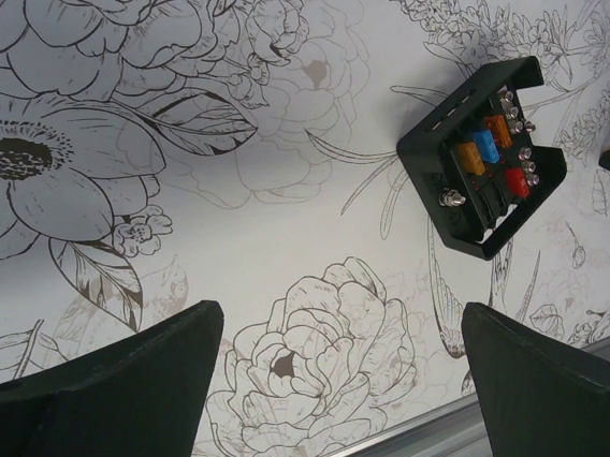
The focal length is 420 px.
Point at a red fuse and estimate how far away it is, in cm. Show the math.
Pixel: (517, 181)
Endpoints: (512, 168), (521, 197)
Apparent size = √((521 - 512)² + (197 - 168)²) = 30 px
Actual size ≈ 1.9 cm
Depth = focal length · actual size / apparent size = 420 · 1.9 / 30 = 26.6 cm
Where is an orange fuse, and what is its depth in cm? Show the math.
Pixel: (497, 126)
Endpoints: (492, 116), (507, 146)
Apparent size = √((507 - 492)² + (146 - 116)²) = 34 px
Actual size ≈ 1.9 cm
Depth = focal length · actual size / apparent size = 420 · 1.9 / 34 = 23.5 cm
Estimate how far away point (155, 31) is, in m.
0.163
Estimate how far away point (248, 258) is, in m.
0.207
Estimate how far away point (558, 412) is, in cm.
8.2
